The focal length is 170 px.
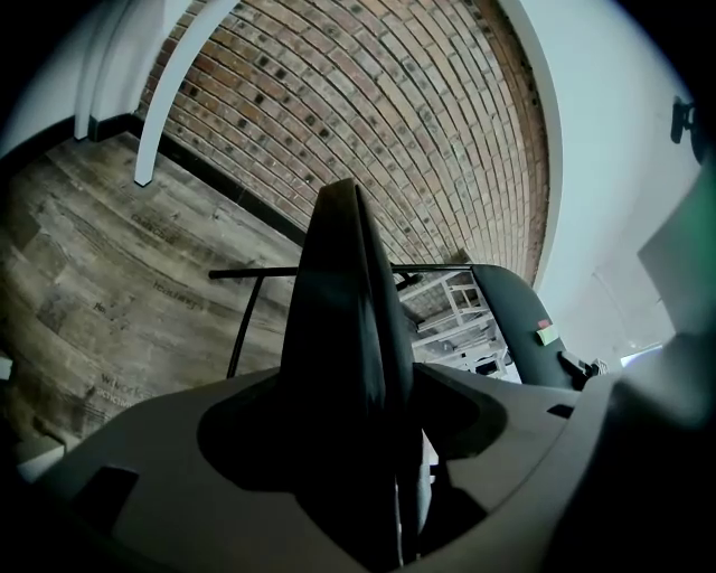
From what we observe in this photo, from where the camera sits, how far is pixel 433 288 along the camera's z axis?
4.304 ft

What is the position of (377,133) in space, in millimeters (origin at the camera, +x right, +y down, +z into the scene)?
(84, -565, 512)

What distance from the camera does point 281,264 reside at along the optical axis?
0.732 metres

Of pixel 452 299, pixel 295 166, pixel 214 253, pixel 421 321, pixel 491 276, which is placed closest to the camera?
pixel 491 276

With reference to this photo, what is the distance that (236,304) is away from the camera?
492 millimetres

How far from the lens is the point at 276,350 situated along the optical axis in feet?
1.749

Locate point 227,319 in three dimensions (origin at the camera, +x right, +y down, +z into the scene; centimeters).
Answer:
(-39.3, 11.1, 44.6)

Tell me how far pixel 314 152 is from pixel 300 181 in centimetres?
13.8

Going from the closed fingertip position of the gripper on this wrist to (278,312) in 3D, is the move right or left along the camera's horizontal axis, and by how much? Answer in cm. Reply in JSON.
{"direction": "left", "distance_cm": 30.3}

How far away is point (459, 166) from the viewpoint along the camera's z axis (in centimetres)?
60.2

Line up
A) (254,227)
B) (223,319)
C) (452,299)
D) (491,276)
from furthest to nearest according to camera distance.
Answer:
1. (452,299)
2. (254,227)
3. (223,319)
4. (491,276)

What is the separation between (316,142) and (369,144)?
8.07 inches

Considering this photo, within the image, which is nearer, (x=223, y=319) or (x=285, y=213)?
(x=223, y=319)

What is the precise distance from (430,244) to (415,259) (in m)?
0.133

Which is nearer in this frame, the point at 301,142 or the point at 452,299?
the point at 301,142

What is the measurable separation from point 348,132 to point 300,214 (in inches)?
16.37

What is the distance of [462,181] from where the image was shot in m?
0.659

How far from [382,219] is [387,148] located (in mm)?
336

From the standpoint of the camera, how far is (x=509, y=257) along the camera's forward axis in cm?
108.1

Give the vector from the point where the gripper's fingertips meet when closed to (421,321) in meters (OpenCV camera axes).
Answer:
(0.720, 0.368, 1.664)

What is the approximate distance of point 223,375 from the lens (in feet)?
1.179

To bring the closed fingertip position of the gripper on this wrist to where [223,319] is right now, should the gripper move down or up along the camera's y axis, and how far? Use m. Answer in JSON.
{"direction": "down", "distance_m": 0.056}

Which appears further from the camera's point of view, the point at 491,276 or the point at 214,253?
the point at 214,253

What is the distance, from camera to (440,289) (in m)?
1.335

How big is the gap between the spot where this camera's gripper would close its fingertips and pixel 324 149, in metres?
0.730

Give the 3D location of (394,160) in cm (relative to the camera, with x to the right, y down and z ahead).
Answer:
(16.0, -50.4, 59.5)

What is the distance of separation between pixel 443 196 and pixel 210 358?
1100mm
